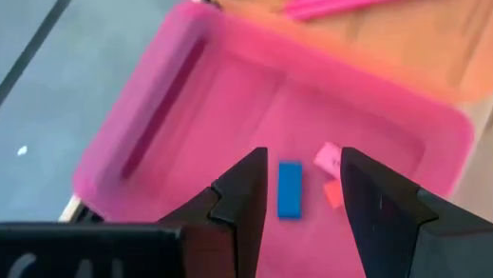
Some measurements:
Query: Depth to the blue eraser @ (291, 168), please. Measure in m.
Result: It's about 0.270 meters away.
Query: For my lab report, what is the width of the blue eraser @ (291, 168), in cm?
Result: Around 2.1 centimeters across.
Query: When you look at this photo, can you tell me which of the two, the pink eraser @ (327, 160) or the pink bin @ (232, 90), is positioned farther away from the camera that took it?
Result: The pink bin is further away.
